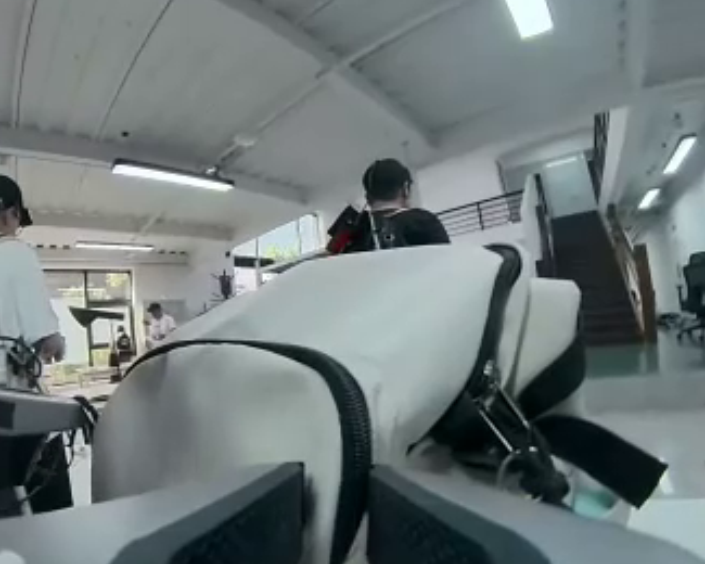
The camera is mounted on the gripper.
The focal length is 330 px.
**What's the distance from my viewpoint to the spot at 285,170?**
It's about 147.5 in away.

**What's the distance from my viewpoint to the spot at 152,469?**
It's about 5.3 in away.

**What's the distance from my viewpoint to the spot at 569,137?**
It's about 209.4 in away.

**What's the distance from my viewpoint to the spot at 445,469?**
It's about 5.5 in away.

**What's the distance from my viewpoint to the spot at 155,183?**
It's about 133.2 in away.

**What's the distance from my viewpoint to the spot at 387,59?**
It's about 86.1 in away.

